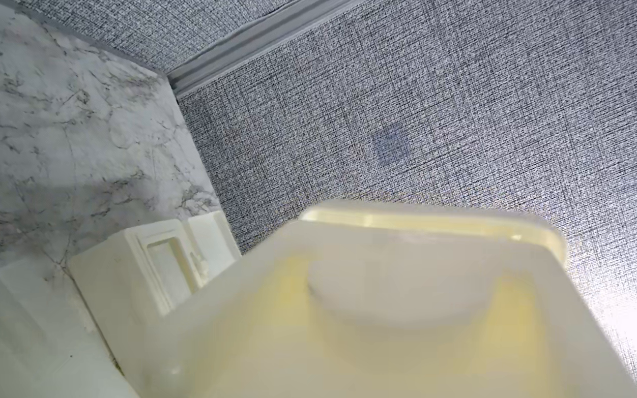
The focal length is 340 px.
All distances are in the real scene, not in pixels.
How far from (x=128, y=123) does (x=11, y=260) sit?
25.7cm

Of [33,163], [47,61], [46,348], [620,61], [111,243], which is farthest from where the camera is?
[620,61]

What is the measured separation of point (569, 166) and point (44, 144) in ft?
2.51

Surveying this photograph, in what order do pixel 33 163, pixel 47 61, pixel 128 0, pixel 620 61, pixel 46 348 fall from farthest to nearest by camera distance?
pixel 620 61, pixel 128 0, pixel 47 61, pixel 33 163, pixel 46 348

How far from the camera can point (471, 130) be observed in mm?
631

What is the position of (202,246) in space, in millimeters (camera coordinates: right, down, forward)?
(-137, 57, 423)

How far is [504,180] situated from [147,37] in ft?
2.14

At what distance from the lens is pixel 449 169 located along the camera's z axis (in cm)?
64.3

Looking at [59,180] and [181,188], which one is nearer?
[59,180]

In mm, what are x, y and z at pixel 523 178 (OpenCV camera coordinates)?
(386, -35, 614)

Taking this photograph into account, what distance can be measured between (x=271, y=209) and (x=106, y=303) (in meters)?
0.41

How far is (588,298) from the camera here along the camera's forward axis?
23.51 inches

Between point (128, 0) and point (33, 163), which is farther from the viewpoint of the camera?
point (128, 0)

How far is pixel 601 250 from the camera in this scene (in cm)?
58.8

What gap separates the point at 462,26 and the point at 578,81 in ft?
0.73

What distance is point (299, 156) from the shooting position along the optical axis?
2.323 feet

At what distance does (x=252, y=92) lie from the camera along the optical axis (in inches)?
28.28

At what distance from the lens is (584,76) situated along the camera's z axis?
23.05 inches

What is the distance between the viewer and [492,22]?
615 millimetres

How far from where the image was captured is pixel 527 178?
2.011 ft

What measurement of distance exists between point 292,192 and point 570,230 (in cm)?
54.1

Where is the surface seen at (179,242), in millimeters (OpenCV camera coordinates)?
(-152, 48, 392)

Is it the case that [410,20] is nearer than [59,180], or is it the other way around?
[59,180]
